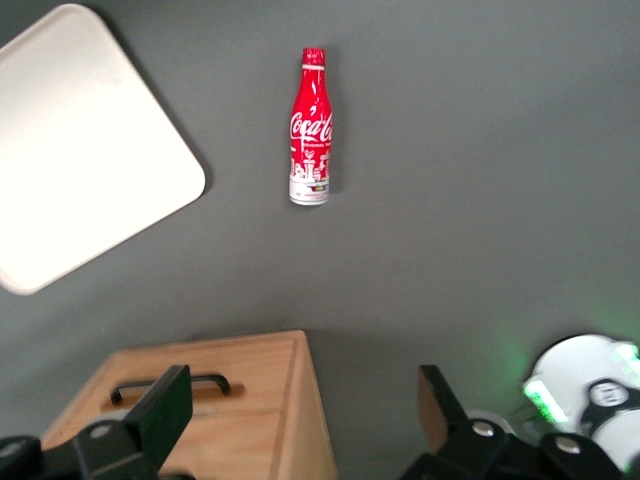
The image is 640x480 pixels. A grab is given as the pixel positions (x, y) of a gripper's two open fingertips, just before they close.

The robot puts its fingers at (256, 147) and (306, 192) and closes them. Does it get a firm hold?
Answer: No

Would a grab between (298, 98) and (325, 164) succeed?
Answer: No

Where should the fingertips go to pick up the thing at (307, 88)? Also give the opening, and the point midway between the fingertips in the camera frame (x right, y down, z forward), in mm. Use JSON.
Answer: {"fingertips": [[284, 127], [339, 130]], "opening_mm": 70, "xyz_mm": [-16, -141, 489]}

